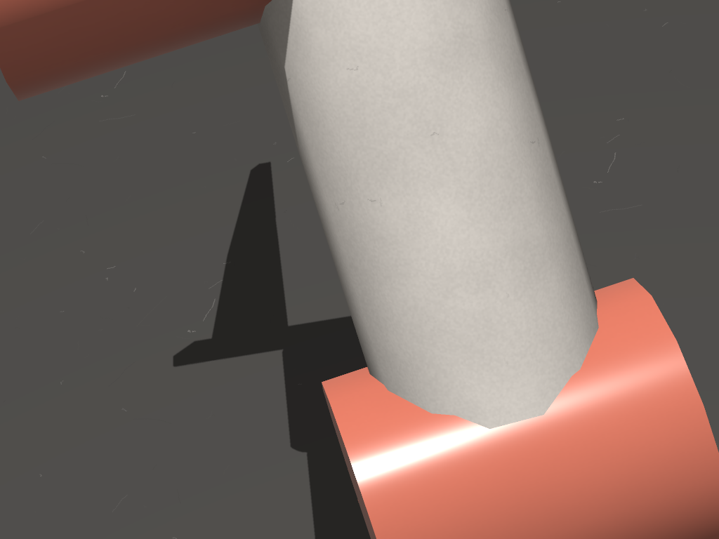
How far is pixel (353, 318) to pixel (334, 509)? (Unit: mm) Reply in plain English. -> Around 296 millimeters, point to point.
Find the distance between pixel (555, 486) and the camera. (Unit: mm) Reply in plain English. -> It's roughly 443 millimeters from the lens.
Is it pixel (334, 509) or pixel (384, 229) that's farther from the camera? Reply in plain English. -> That would be pixel (334, 509).
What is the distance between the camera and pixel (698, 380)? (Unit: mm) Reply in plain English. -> 759 millimeters from the camera.
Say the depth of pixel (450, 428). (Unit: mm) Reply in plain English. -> Its depth is about 447 millimeters.
